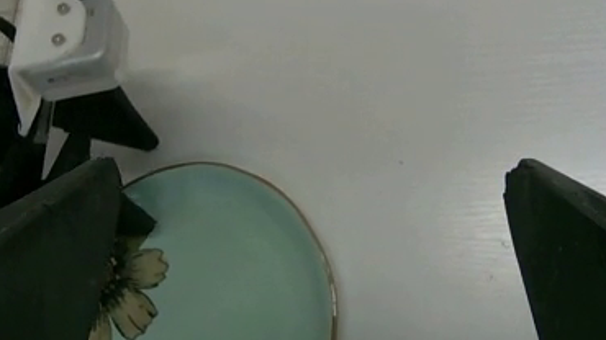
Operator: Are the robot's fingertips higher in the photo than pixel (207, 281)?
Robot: Yes.
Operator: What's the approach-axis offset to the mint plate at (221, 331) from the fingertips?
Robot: I'd say 2.4 inches.
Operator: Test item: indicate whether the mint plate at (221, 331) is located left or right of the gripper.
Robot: I'm going with left.
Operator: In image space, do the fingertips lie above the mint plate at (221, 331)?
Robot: Yes.
